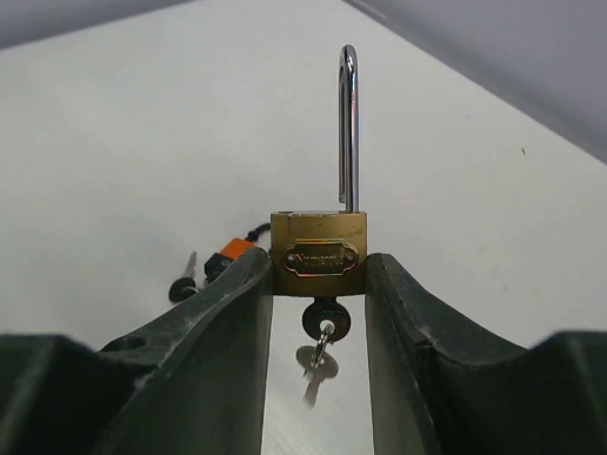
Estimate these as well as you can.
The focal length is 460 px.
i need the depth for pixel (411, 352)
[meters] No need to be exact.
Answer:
Around 0.07 meters
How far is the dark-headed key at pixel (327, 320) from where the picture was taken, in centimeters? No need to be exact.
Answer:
Around 15 centimeters
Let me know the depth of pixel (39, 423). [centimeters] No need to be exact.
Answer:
Around 4 centimeters
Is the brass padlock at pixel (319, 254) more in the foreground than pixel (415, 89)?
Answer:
Yes
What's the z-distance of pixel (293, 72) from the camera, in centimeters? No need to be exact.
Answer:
Around 62 centimeters
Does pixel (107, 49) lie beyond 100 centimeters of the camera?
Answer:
No
